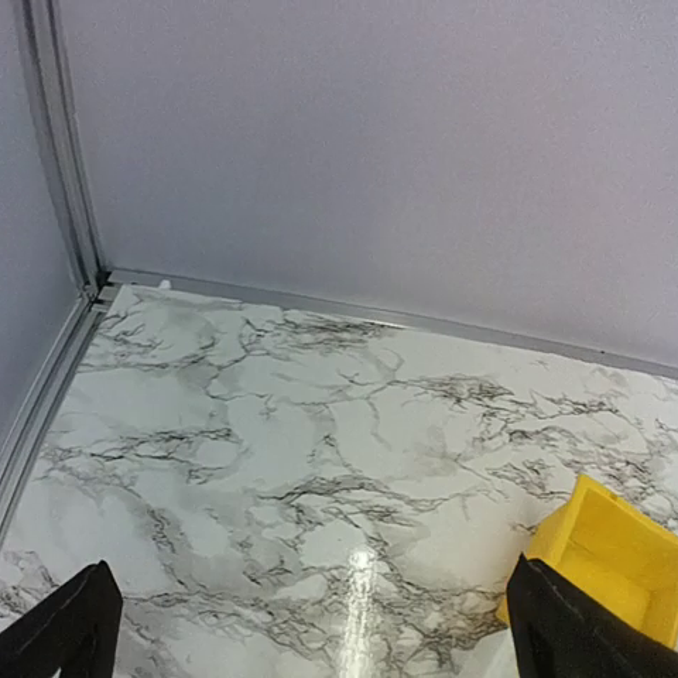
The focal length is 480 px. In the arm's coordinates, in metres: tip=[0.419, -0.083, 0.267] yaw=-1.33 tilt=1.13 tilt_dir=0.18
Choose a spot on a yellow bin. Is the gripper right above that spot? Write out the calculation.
Yellow bin: at (626, 561)
Spot straight below the gripper: (272, 655)
Error right in the picture ≈ 0.300 m
Error up in the picture ≈ 0.045 m
Picture right, in the arm's axes = (cos(yaw), sin(yaw)) = (cos(-1.33), sin(-1.33)) = (0.238, -0.971)
Picture up, in the arm's axes = (-sin(yaw), cos(yaw)) = (0.971, 0.238)
Move = error right × picture right + error up × picture up = 0.300 × (0.238, -0.971) + 0.045 × (0.971, 0.238) = (0.115, -0.281) m
New position = tip + move = (0.419, -0.083) + (0.115, -0.281) = (0.534, -0.364) m
Length of the move = √(0.115² + (-0.281)²) = 0.304 m
Lined up (within 0.02 m)? 0.304 ≥ 0.02, so no
